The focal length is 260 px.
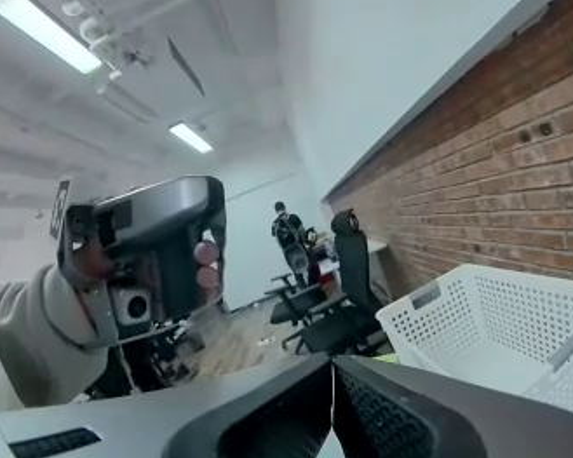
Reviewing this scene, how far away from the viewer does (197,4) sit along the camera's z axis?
5.486 ft

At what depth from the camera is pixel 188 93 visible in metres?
2.40

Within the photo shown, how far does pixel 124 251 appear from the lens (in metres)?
0.19

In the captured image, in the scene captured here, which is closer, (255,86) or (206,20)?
(206,20)

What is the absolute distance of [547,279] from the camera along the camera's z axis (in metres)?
0.29

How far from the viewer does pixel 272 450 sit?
0.07 m

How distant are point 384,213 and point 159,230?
191.5cm

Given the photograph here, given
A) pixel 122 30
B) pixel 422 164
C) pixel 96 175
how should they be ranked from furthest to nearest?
pixel 96 175 > pixel 122 30 > pixel 422 164

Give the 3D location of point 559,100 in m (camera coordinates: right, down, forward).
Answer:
(0.559, -0.276, 0.334)

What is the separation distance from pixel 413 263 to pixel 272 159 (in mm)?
3717

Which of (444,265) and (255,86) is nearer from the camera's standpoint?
(444,265)

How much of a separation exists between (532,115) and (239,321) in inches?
181.99

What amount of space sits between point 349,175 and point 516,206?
65.11 inches

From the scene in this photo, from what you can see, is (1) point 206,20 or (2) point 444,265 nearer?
(2) point 444,265

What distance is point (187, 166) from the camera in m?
4.98

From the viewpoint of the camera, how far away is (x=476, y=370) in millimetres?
429

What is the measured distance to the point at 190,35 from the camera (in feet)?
6.46

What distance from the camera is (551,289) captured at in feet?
0.93

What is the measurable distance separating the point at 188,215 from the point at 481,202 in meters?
0.94

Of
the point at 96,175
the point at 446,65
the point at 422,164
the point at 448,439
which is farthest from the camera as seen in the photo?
the point at 96,175

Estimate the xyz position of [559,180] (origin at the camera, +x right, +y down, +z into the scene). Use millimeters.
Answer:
(629, -114, 408)

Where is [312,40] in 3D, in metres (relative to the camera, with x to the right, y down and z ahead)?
(0.125, -1.153, 1.396)

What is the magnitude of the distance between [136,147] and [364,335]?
4.48 metres
